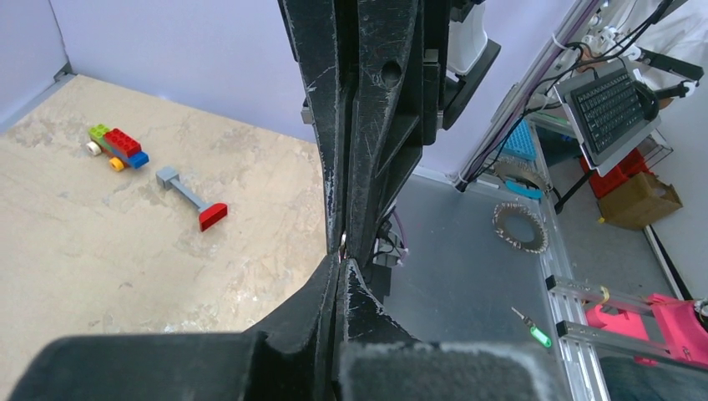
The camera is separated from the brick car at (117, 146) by 69.3 cm.
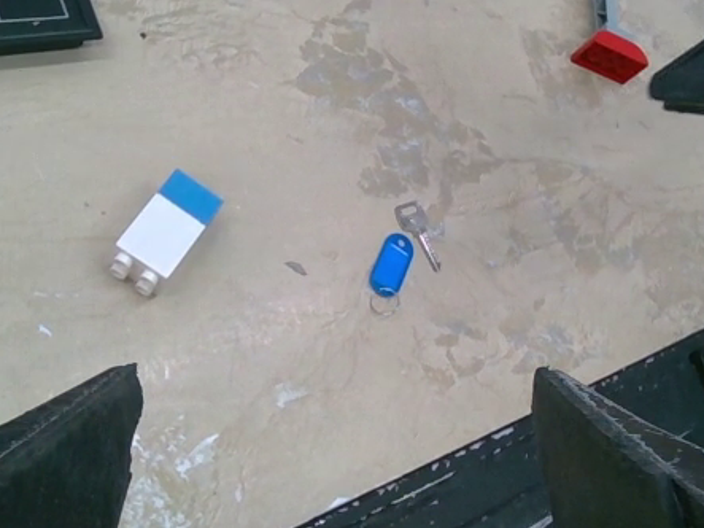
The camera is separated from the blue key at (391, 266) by 45.3 cm.
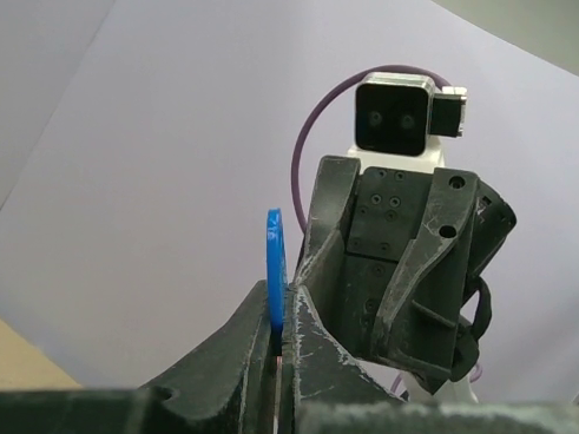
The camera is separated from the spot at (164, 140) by 91.7 cm.
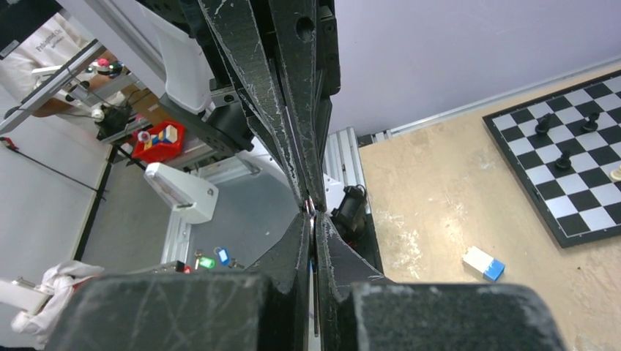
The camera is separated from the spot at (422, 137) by 76.4 cm.
